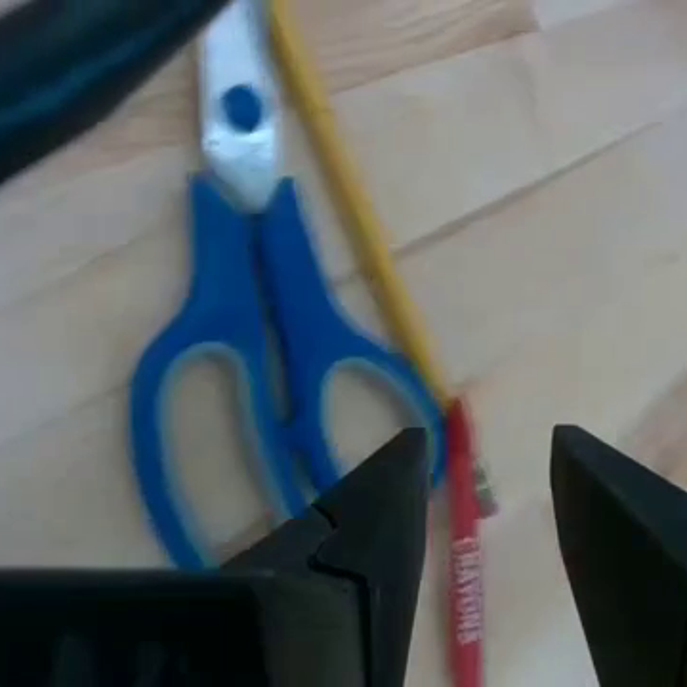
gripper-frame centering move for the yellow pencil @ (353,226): 3.3 centimeters left, 3.0 centimeters up
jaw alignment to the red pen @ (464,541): 0.2 centimeters left, 6.0 centimeters down
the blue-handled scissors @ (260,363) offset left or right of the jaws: 5.3 centimeters left
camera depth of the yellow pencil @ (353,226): 16.6 centimeters
